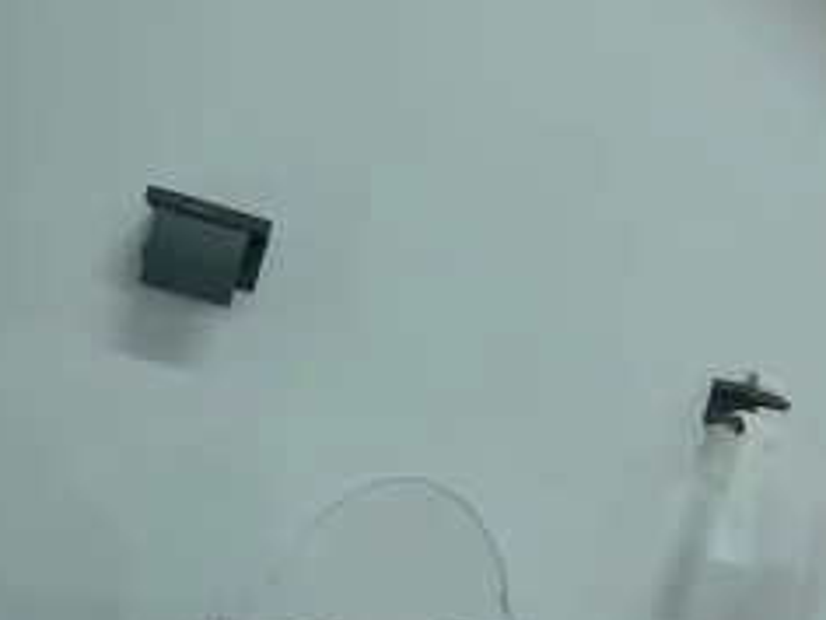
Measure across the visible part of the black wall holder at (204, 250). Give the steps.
Physical size: about 12.8 cm
Edge pixels: (184, 296), (210, 205)
Size in pixels = sqrt((210 - 184)^2 + (296 - 205)^2) = 95 px
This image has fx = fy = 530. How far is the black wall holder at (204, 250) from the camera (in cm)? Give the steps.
Distance from the camera = focal length * physical size / size in pixels = 530 * 12.8 / 95 = 71.4 cm
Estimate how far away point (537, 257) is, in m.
0.91
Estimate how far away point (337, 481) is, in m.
0.86
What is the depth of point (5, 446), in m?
0.73
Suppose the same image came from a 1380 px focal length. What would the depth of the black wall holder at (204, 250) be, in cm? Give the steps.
Distance from the camera = focal length * physical size / size in pixels = 1380 * 12.8 / 95 = 185.9 cm
